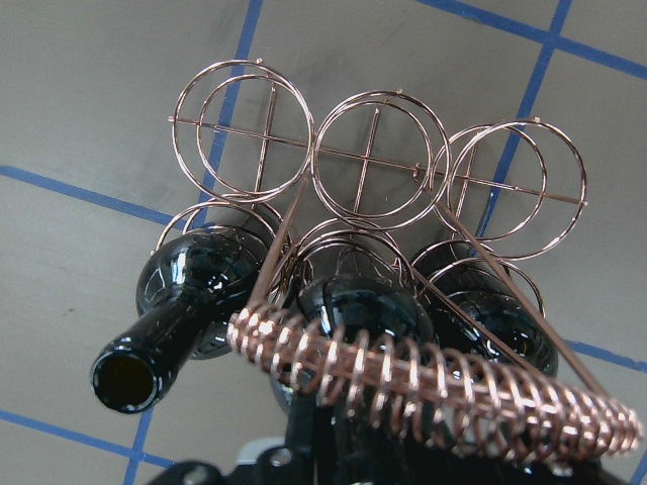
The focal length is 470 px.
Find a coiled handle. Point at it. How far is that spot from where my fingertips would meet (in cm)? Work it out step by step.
Where the fingertips would meet: at (361, 415), depth ≈ 16.0 cm
Coiled handle: at (466, 404), depth ≈ 10.0 cm
Ahead = object depth - fingertip depth = 10.0 - 16.0 = -6.0 cm
Right of the fingertips ≈ 1.9 cm
Down from the fingertips ≈ -2.5 cm
Straight-line distance = √(ahead² + right² + down²) = √((-6.0)² + 1.9² + (-2.5)²) = 6.8 cm
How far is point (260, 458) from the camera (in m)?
0.112
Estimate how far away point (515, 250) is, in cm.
41.3
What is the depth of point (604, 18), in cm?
37.3
